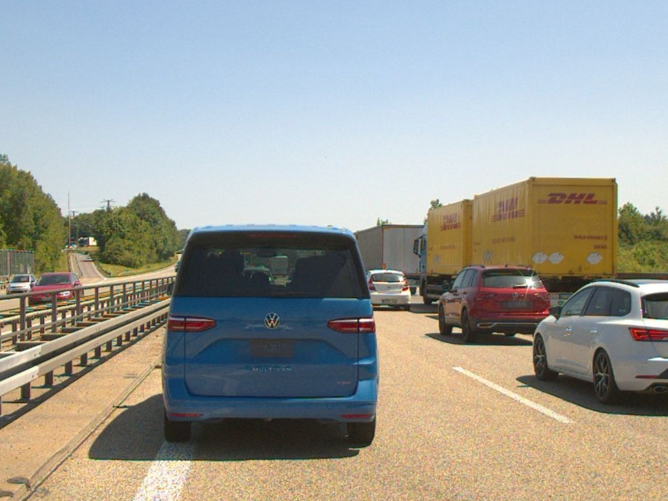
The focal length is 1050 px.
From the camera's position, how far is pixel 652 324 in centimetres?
1198

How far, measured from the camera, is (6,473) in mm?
7337

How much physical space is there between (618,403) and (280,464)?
222 inches

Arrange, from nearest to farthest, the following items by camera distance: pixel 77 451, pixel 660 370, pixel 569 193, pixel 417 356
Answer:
pixel 77 451 < pixel 660 370 < pixel 417 356 < pixel 569 193

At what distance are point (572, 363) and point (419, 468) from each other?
624 centimetres

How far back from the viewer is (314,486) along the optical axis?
7493 mm

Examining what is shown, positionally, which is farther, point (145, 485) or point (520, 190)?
point (520, 190)

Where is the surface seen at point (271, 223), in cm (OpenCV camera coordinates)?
(-57, -23, 952)

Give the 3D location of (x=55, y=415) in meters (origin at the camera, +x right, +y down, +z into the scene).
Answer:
(-2.73, 1.54, 10.19)

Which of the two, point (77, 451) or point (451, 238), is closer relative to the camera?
point (77, 451)

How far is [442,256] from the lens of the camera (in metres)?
42.9

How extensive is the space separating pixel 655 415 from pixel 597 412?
603 millimetres

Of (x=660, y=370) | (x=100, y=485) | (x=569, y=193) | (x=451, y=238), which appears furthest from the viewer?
(x=451, y=238)

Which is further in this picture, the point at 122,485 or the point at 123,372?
the point at 123,372

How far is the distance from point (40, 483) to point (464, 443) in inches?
155

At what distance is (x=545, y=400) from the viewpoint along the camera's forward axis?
41.3 ft

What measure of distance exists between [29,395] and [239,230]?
399 cm

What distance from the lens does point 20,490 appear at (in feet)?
22.3

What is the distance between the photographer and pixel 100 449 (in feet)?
29.0

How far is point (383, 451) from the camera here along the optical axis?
8927mm

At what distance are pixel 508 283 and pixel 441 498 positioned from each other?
15773 millimetres

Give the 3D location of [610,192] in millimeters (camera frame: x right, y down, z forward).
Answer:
(7853, -1564, 30356)

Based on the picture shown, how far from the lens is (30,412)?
10.4m
